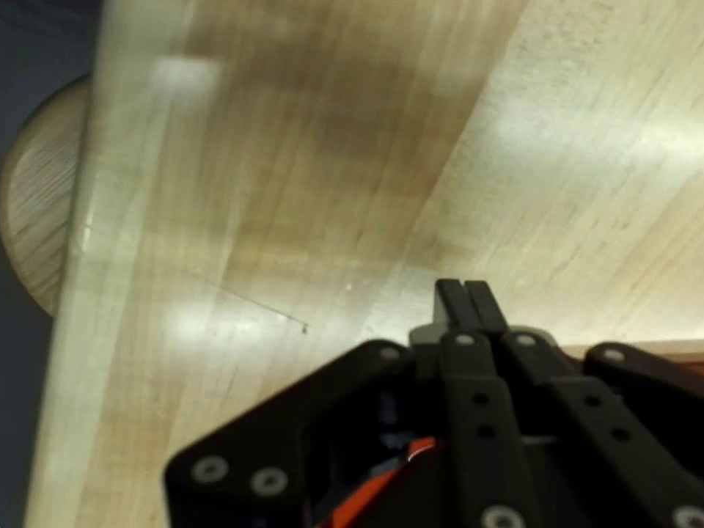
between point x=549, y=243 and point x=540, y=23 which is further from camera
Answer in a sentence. My answer is point x=549, y=243.
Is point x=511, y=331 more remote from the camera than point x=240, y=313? No
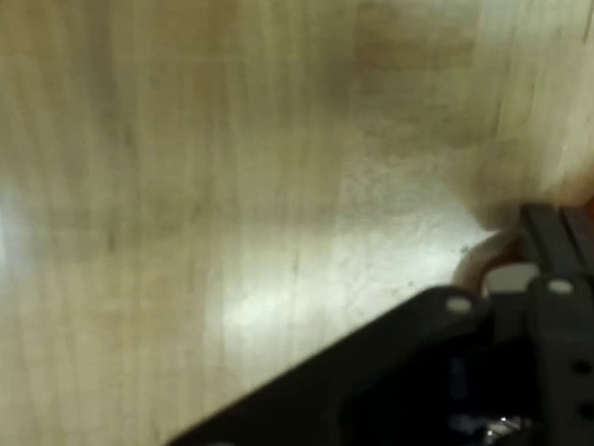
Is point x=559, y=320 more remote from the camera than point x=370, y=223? No
